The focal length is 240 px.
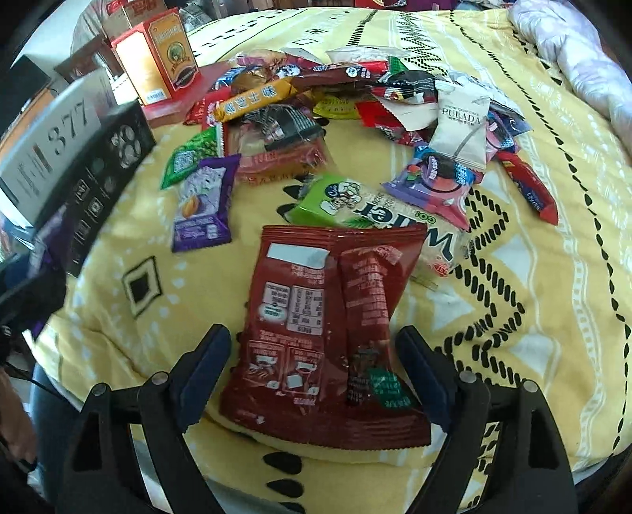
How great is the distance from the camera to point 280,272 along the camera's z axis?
0.117m

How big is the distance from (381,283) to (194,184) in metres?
0.148

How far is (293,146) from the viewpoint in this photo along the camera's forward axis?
0.426ft

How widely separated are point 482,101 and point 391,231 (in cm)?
16.4

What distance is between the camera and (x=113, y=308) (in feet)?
0.419

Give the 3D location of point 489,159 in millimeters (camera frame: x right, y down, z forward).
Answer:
(150, -89, 154)

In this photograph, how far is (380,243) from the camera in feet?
0.326

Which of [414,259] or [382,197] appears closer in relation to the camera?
[414,259]

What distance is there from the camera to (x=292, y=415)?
0.304 feet

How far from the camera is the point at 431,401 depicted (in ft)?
0.219

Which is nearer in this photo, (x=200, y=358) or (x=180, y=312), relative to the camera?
(x=200, y=358)

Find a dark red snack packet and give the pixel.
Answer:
(328, 336)

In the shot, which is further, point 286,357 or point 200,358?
point 286,357

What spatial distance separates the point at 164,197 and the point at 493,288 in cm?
25.6

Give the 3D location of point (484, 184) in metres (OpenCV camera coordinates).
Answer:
(0.138, -0.064, 0.155)

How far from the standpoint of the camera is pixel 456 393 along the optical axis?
60mm

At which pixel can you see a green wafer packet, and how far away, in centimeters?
[375,213], 13.0 centimeters

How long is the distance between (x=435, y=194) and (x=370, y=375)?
0.106 m

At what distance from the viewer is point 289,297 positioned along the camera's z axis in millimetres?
113
